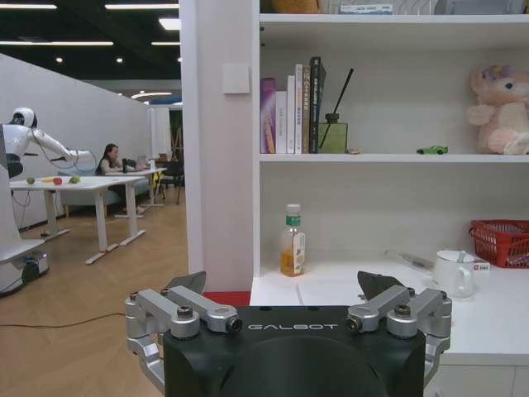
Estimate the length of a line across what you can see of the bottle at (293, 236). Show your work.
Actual size: about 20.6 cm
Edges: (292, 276), (294, 203)
Size in the image = sqrt((294 - 292)^2 + (276 - 203)^2) = 73 px
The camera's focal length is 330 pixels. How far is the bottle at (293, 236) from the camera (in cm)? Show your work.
Depth = focal length * actual size / size in the image = 330 * 20.6 / 73 = 93.1 cm
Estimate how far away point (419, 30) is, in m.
0.847
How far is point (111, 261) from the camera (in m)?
3.110
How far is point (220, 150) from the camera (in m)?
1.103
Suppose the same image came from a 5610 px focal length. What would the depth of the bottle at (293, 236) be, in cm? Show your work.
Depth = focal length * actual size / size in the image = 5610 * 20.6 / 73 = 1583.1 cm
